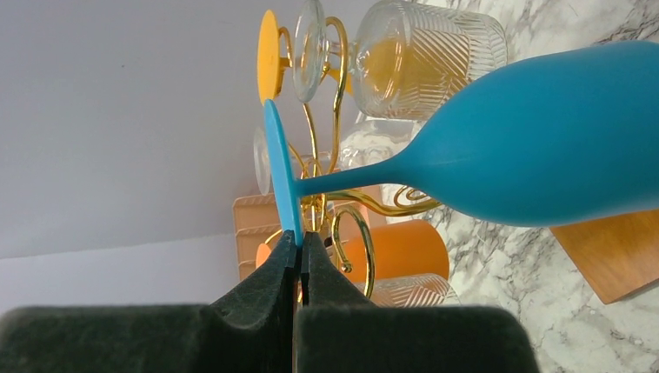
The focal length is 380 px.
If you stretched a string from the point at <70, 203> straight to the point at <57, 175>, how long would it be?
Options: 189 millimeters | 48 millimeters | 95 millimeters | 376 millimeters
95 millimeters
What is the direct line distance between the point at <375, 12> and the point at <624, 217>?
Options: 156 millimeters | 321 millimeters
321 millimeters
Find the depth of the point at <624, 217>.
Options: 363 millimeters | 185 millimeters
363 millimeters
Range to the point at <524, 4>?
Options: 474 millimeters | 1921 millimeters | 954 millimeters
474 millimeters
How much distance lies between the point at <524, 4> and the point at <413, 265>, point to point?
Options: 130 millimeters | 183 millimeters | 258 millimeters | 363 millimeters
363 millimeters
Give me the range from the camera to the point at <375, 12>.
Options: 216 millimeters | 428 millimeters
216 millimeters
